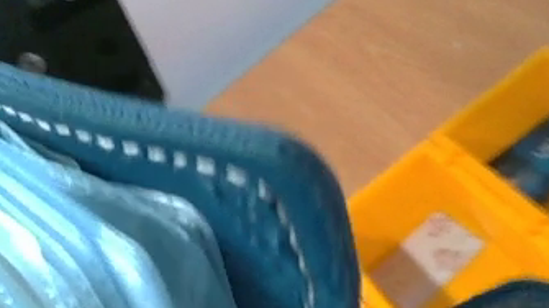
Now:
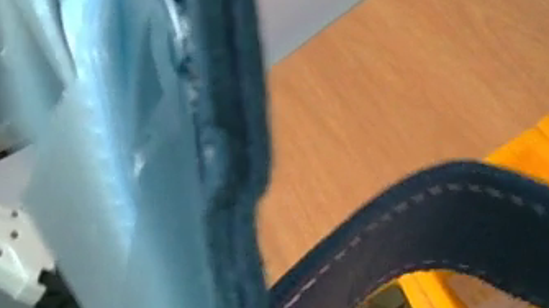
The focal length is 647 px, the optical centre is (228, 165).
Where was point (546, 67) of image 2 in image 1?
[434, 93]
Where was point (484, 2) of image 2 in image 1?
[380, 42]
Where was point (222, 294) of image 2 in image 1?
moved
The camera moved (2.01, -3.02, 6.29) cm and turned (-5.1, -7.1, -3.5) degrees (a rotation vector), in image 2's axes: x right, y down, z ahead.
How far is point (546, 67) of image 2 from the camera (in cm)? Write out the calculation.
In image 1: (434, 93)
Lens distortion: small
Corrected for the turn = (434, 93) rotated by (5.1, 7.1, 3.5) degrees = (536, 45)
Shift in y = 45 − 67 = -22 px
Pixels from centre = 45 − 165 = -120 px
Depth = (focal length × move down − pixels from centre × move ahead) / shift = (647 × (-3.02) − (-120) × 6.29) / (-22) = (-1953.94 − (-754.8)) / (-22) = -1199.14 / (-22) = 54.5 cm
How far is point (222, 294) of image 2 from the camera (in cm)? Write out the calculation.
In image 1: it moved, so can't triangulate
Estimated depth ≈ 6.8 cm
